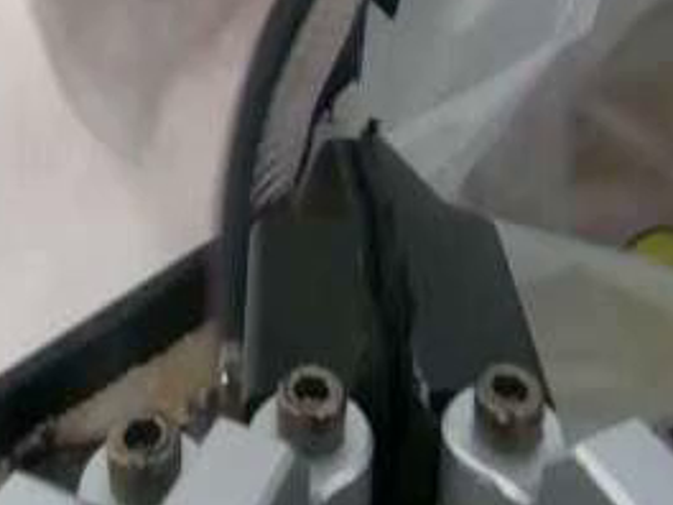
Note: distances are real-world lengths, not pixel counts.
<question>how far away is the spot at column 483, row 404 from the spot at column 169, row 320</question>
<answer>About 18.6 in</answer>
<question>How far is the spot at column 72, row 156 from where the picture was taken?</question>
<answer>About 17.2 in</answer>
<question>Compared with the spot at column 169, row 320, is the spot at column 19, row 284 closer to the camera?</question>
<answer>Yep</answer>
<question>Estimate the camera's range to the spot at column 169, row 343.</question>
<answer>About 21.9 in</answer>
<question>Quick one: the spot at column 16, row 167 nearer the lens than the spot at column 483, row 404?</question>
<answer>Nope</answer>
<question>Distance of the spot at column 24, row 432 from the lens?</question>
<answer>About 20.9 in</answer>
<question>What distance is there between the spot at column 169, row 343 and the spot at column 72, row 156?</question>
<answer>About 5.8 in</answer>
